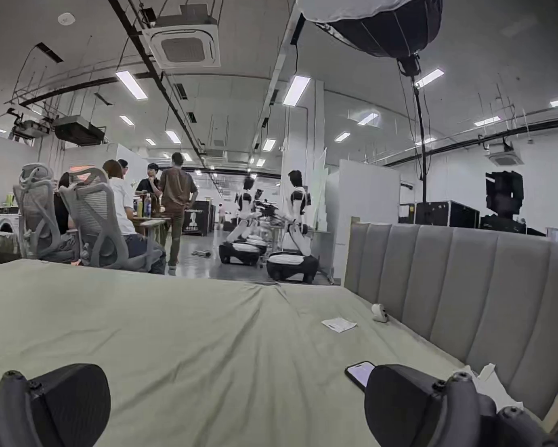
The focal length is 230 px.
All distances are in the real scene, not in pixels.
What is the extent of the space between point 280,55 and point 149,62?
98.49 inches

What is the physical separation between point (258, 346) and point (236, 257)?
10.938ft

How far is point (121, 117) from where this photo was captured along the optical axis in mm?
5811

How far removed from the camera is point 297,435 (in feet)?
0.799

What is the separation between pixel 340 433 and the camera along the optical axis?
0.250m

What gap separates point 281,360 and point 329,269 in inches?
117.86

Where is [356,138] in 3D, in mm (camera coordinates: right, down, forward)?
(2578, -2780, 7092)

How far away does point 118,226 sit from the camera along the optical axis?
3.696 ft

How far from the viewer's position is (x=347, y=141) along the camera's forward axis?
278.06 inches

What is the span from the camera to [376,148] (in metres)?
7.319

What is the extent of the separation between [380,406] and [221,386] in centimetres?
37.0

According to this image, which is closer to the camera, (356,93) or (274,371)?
(274,371)

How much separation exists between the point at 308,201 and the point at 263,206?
0.619 m

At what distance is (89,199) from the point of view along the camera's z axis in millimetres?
989

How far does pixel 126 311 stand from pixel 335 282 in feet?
9.651

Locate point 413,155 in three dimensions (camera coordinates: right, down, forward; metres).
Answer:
(4.610, -2.381, 6.913)

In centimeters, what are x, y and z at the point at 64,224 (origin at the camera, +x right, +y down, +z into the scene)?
(-169.3, -5.1, 129.4)

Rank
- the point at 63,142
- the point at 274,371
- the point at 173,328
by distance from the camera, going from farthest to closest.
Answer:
1. the point at 63,142
2. the point at 173,328
3. the point at 274,371

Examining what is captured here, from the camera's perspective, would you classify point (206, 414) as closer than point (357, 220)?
Yes

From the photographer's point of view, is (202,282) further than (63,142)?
No

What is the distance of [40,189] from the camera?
1007mm

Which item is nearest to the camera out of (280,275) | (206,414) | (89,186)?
(206,414)

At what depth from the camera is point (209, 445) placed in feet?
0.650
